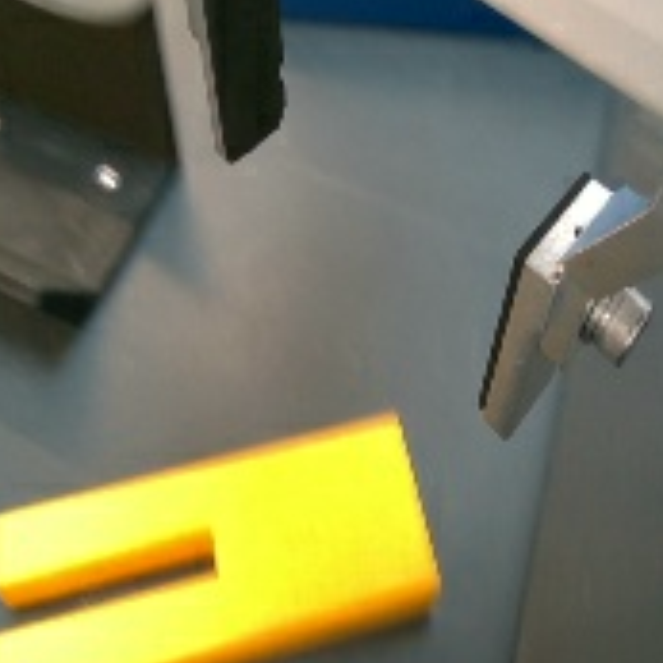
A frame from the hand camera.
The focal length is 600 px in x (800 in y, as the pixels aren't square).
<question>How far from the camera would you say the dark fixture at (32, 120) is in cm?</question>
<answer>32.2</answer>
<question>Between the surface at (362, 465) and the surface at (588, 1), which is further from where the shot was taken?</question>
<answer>surface at (362, 465)</answer>
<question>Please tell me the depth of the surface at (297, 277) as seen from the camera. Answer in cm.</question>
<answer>28.9</answer>
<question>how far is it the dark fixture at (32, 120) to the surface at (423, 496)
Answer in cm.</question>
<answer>25.2</answer>
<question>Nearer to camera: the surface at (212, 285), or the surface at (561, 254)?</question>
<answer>surface at (561, 254)</answer>
